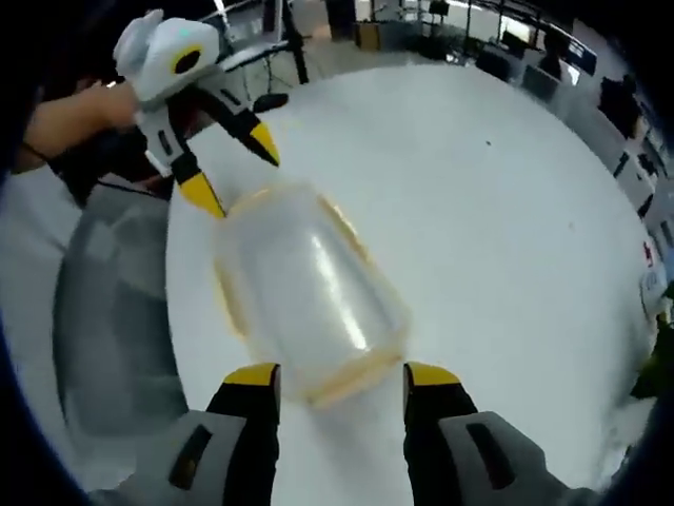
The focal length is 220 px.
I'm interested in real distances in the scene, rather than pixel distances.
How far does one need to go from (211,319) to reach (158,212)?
28.1 cm

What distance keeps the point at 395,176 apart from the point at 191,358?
13.97 inches

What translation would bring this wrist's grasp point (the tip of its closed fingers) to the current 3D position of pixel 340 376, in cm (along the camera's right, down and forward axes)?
(-1.1, 5.3, 5.8)

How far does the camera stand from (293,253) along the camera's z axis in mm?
250

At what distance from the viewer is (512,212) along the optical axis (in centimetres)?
23.5

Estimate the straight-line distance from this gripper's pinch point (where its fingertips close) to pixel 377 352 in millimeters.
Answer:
74

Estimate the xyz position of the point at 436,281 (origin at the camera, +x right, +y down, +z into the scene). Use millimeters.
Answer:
(99, 24, 212)

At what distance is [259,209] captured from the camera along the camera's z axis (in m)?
0.289

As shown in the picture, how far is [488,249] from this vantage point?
0.219 metres

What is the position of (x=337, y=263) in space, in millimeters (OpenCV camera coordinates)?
(-2, 5, 237)

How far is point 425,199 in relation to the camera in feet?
0.852

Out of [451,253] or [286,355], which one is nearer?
[286,355]

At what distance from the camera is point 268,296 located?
23.1 cm

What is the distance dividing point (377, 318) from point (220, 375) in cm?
18.2

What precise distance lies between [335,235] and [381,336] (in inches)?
4.80

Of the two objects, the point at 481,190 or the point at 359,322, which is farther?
the point at 481,190

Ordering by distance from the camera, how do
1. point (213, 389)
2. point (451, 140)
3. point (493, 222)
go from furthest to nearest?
point (451, 140), point (493, 222), point (213, 389)

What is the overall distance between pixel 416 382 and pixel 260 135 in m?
0.224

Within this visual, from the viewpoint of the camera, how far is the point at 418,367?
95mm

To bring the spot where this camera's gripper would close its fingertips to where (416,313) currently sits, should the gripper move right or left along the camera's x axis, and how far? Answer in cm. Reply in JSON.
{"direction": "right", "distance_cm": 6.3}

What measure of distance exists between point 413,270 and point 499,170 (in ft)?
0.802

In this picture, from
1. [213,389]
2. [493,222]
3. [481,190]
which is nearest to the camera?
[213,389]

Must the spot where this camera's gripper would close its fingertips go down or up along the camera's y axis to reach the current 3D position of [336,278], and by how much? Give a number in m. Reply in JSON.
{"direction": "up", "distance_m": 0.035}

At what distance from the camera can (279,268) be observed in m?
0.244

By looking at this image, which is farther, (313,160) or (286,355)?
(313,160)

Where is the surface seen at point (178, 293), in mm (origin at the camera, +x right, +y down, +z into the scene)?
(-225, 49, 249)

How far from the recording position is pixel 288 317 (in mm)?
218
